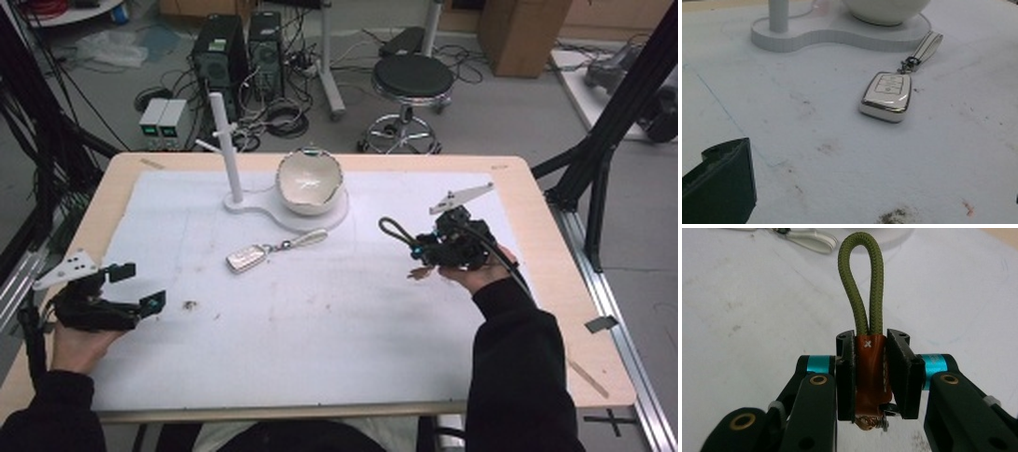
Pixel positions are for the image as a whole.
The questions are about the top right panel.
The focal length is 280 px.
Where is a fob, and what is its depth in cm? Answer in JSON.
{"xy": [888, 95], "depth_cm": 23.9}
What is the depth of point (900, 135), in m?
0.228
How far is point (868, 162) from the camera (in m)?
0.200
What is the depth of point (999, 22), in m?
0.519
